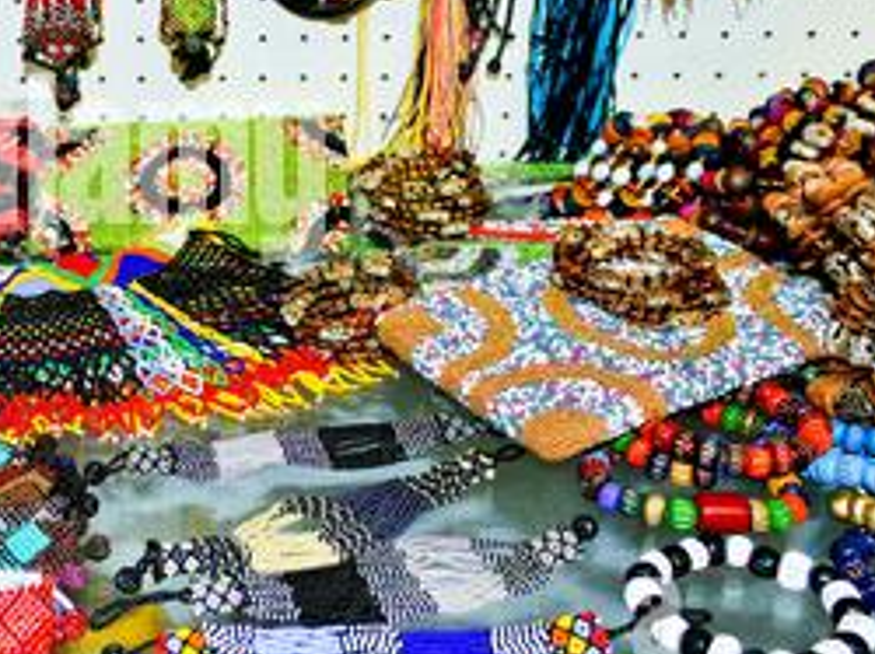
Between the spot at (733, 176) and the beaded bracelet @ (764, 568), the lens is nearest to the beaded bracelet @ (764, 568).
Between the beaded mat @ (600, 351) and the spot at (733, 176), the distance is 0.121 metres.
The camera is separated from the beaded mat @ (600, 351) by 0.797 metres.
